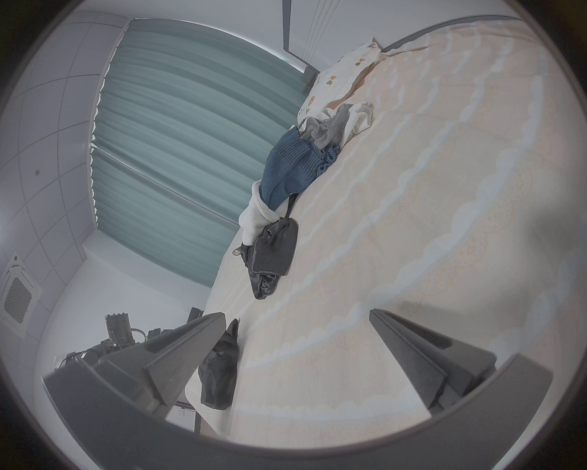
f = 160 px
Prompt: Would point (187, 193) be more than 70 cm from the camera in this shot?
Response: Yes

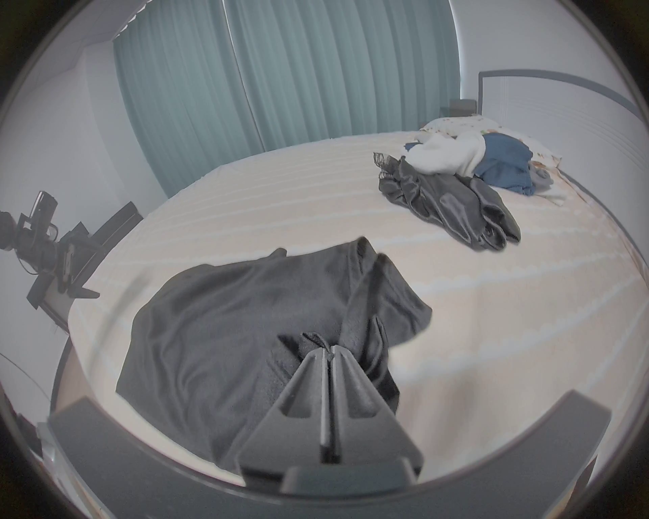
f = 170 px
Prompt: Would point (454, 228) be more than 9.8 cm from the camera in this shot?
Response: Yes

